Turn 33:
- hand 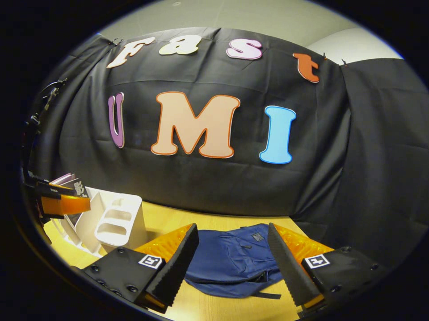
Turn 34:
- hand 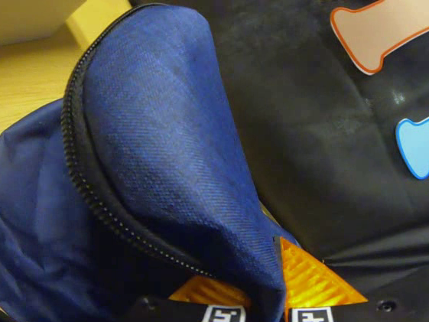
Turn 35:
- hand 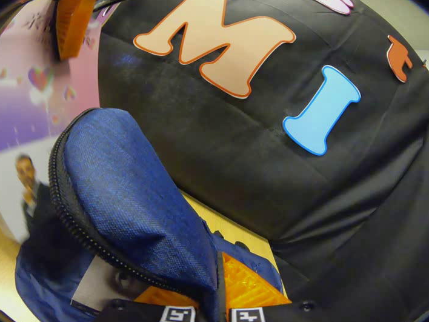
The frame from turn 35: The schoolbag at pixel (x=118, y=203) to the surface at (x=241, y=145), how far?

About 45.3cm

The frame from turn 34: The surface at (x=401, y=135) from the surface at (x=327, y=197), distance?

About 21.4cm

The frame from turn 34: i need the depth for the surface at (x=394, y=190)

About 42.1cm

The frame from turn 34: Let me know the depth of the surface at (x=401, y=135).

About 37.2cm

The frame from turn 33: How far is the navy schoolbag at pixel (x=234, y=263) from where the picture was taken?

About 29.6cm

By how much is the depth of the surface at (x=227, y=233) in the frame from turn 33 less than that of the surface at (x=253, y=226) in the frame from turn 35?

14.8cm

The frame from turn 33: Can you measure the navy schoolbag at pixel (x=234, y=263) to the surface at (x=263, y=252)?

About 9.6cm

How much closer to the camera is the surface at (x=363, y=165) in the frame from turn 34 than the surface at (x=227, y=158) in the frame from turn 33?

19.9cm

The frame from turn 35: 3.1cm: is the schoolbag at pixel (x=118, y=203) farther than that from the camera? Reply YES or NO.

YES

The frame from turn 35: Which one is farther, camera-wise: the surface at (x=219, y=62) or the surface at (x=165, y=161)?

The surface at (x=165, y=161)

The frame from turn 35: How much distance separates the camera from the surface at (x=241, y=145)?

About 51.0cm

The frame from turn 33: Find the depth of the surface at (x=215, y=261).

About 30.8cm

